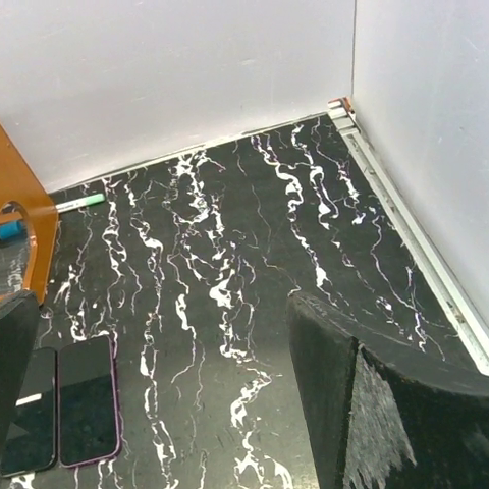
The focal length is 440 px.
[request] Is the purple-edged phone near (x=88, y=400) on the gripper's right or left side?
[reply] Left
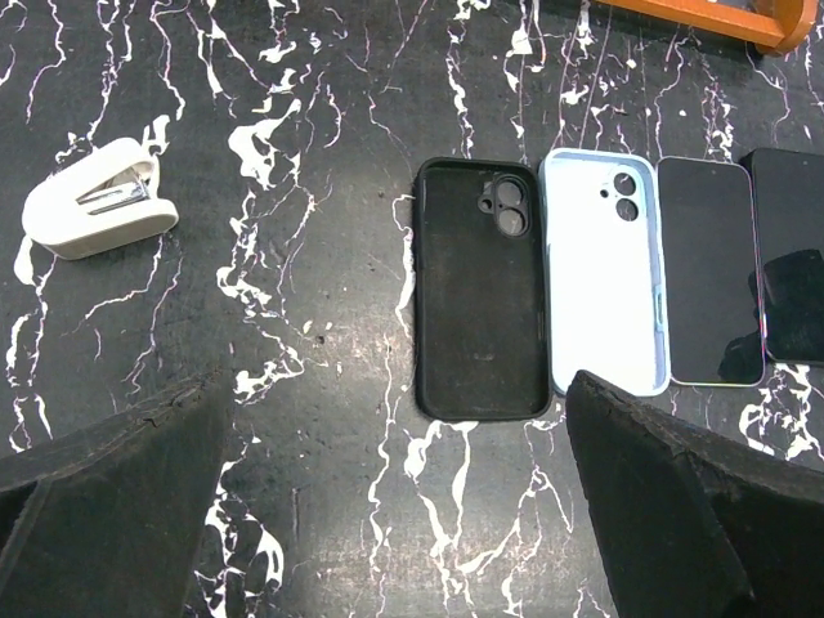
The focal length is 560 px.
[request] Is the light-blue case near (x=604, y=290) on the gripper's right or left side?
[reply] Right
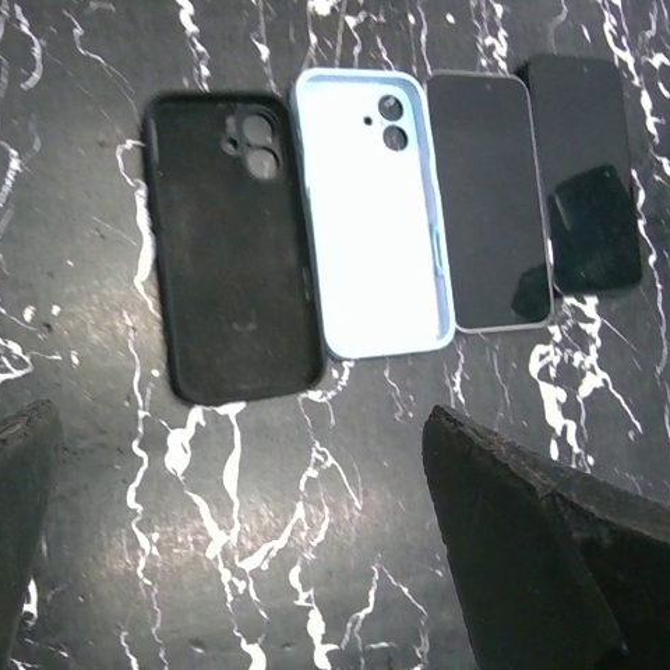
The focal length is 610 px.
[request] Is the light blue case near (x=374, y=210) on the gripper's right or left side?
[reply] Right
